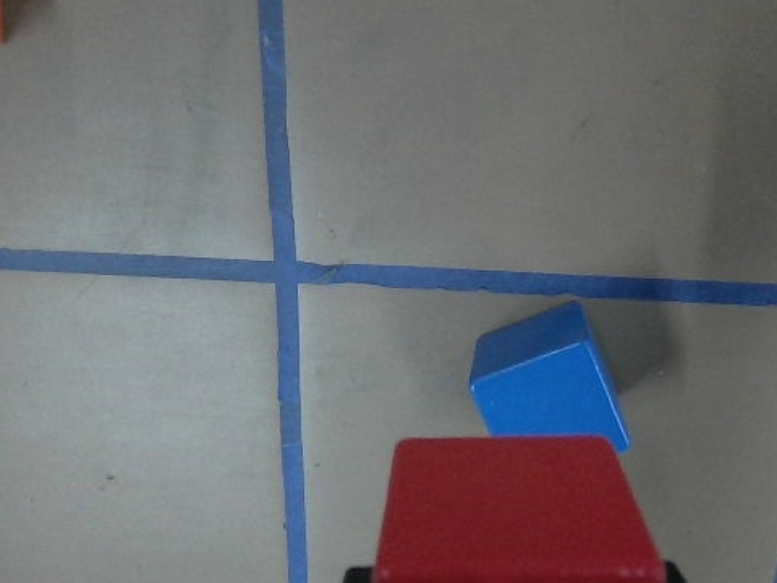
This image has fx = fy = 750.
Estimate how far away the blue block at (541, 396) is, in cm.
28.1
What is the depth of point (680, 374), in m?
0.328
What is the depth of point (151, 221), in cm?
32.6
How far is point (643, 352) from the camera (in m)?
0.326
